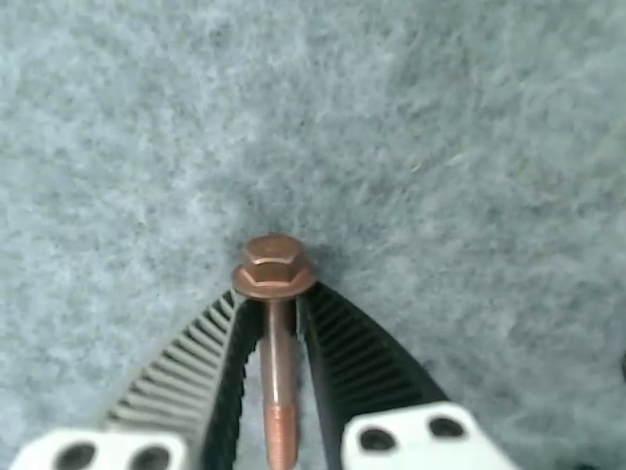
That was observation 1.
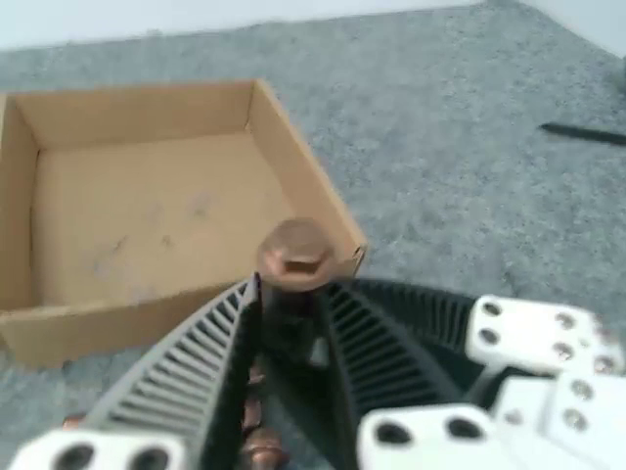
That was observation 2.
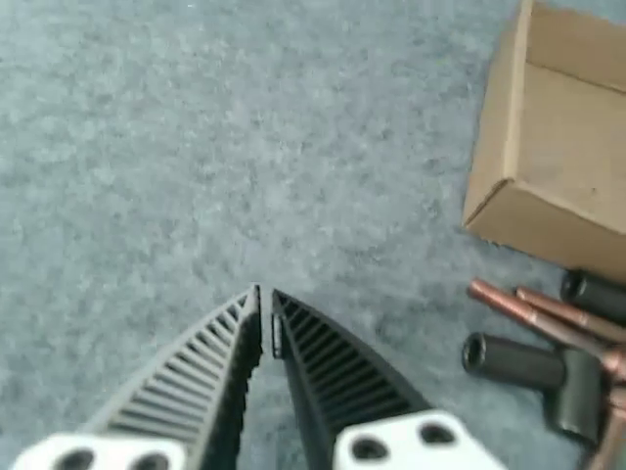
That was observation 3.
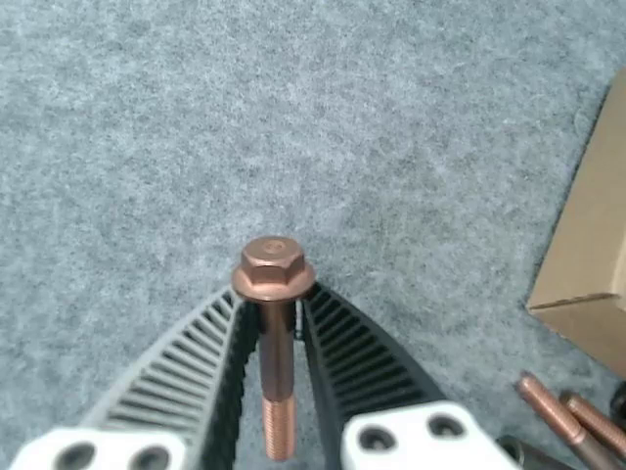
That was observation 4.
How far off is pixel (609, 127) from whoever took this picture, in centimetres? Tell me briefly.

From the lens, pixel (609, 127) is about 19.7 centimetres away.

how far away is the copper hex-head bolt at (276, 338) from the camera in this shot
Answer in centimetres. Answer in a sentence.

Measured from the camera, the copper hex-head bolt at (276, 338) is 11.7 centimetres away.

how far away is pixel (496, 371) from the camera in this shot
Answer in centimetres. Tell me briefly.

The range from the camera to pixel (496, 371) is 17.1 centimetres.

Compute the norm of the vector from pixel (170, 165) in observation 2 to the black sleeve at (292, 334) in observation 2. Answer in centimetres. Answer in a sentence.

Going straight from pixel (170, 165) in observation 2 to the black sleeve at (292, 334) in observation 2 covers 21.5 centimetres.

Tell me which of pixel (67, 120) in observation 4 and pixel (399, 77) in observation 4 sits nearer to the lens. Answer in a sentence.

In the depth comparison of pixel (67, 120) in observation 4 and pixel (399, 77) in observation 4, the closer one is pixel (67, 120) in observation 4.

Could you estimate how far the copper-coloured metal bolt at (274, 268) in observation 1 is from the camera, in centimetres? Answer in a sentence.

Looking through the camera, the copper-coloured metal bolt at (274, 268) in observation 1 is about 10.3 centimetres away.

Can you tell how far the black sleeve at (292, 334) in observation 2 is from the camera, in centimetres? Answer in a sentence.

The z-distance from the camera to the black sleeve at (292, 334) in observation 2 is 12.3 centimetres.

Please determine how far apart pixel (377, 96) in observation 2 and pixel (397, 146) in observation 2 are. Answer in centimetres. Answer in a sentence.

As the crow flies, pixel (377, 96) in observation 2 to pixel (397, 146) in observation 2 is 7.0 centimetres.

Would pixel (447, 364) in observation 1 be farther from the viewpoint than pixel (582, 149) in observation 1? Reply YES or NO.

YES

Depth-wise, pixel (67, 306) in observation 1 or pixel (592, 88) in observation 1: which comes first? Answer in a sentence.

Of the two, pixel (67, 306) in observation 1 and pixel (592, 88) in observation 1, the one nearest the camera is pixel (592, 88) in observation 1.

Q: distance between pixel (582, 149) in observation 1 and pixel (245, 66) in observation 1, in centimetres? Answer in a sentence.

The estimated distance from pixel (245, 66) in observation 1 to pixel (582, 149) in observation 1 is 8.0 centimetres.

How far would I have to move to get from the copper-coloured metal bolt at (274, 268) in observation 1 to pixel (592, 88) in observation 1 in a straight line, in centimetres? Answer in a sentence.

The segment joining the copper-coloured metal bolt at (274, 268) in observation 1 and pixel (592, 88) in observation 1 has a length of 8.2 centimetres.

